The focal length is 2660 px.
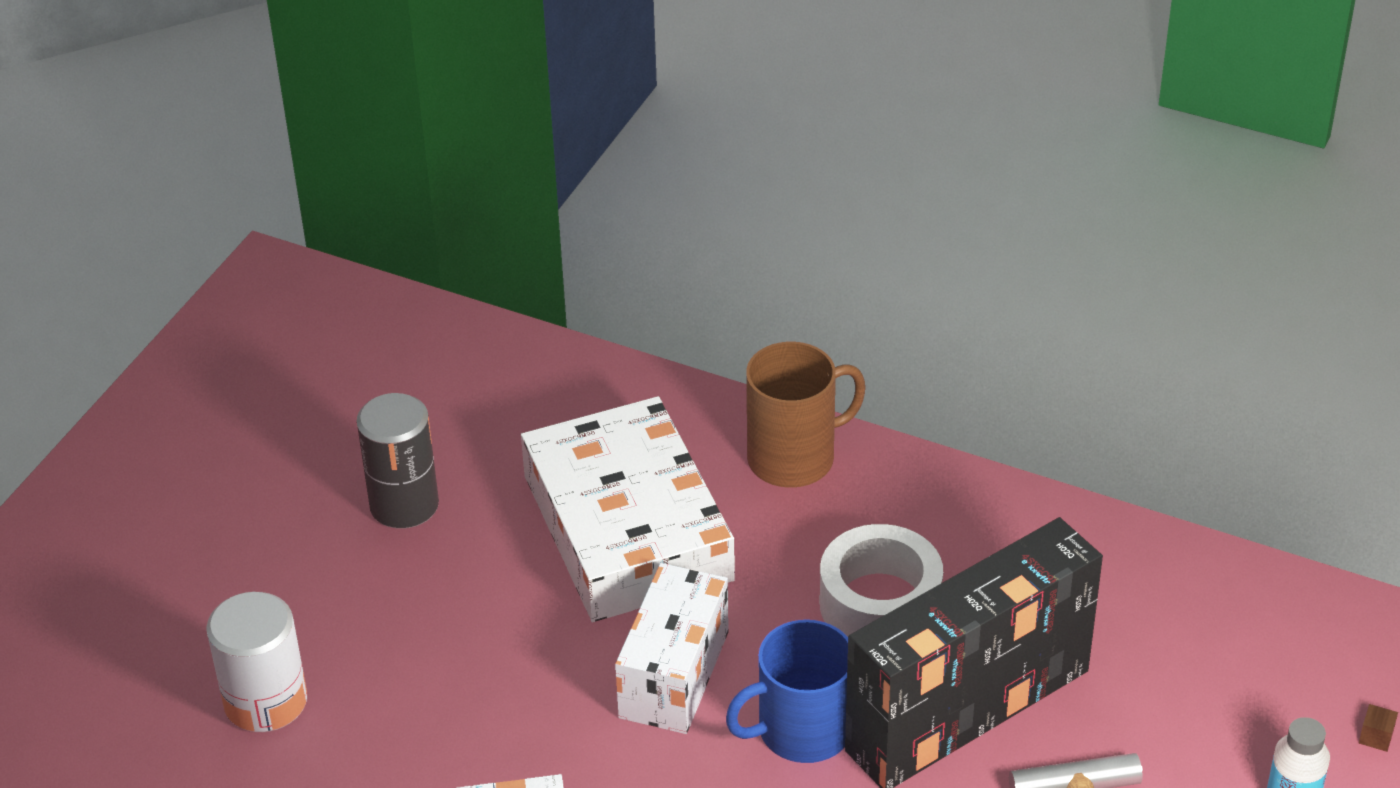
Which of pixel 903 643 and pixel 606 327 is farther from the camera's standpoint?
pixel 606 327

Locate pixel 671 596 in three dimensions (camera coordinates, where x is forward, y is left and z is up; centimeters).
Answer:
(234.4, 2.5, -17.9)

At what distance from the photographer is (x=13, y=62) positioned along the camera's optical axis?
14.708ft

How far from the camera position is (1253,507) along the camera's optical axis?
12.108 ft

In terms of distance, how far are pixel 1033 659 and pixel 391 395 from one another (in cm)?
64.2

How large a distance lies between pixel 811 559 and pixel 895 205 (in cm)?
177.4

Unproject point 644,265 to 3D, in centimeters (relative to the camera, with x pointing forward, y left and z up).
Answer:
(408.6, 8.5, 19.8)

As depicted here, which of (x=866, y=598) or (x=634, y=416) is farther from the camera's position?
(x=634, y=416)

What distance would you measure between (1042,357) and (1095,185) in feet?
1.363

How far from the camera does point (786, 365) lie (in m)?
2.543

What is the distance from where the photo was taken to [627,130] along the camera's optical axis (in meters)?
4.330

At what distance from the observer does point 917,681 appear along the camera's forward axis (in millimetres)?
2200

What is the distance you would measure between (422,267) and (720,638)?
1.182 meters

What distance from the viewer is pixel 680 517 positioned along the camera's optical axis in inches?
95.88

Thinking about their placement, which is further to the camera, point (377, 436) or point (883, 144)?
point (883, 144)

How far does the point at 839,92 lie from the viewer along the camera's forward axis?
439.2 cm

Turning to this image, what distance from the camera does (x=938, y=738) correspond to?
89.64 inches
